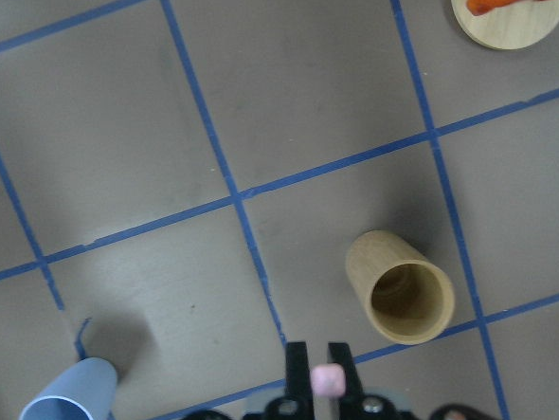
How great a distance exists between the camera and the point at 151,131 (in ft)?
1.642

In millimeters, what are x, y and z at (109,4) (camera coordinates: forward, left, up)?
(477, 185, 224)

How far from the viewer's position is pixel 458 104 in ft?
1.616

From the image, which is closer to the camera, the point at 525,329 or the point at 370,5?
the point at 370,5

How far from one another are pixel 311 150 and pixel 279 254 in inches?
5.08

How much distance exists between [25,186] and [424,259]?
449 mm

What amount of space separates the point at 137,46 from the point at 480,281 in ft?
1.585

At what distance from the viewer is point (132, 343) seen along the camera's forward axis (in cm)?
54.6

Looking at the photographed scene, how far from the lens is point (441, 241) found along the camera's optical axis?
520mm

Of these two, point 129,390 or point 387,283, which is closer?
point 387,283

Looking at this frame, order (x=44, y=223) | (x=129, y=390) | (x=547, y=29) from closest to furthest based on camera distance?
(x=547, y=29) < (x=44, y=223) < (x=129, y=390)

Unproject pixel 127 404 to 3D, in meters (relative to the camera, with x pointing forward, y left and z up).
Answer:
(0.561, 0.194, -0.248)

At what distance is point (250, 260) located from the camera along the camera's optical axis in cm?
52.6

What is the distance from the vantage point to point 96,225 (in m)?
0.520

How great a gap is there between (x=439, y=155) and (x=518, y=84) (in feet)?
0.382

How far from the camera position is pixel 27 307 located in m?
0.539

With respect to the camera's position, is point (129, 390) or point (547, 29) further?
point (129, 390)

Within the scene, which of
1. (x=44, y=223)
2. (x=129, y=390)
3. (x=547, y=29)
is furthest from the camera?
(x=129, y=390)

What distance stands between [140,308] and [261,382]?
17.7 centimetres

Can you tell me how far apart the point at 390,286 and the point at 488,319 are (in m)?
0.142

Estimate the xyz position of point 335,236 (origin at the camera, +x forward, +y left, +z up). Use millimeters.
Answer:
(520, -67, -32)

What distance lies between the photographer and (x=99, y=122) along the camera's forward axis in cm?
49.9

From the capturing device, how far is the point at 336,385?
0.420ft
